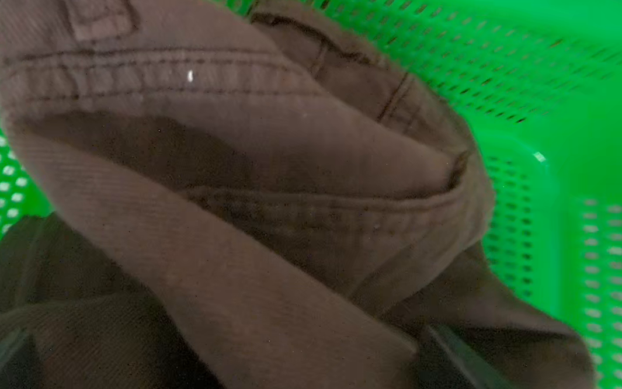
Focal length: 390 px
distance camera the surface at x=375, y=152 0.116 m or so.
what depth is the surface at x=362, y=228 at I'd estimate 0.121 m.
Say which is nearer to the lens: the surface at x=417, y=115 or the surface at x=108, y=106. The closer one is the surface at x=108, y=106.
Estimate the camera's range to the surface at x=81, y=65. 0.086 m, roughly.
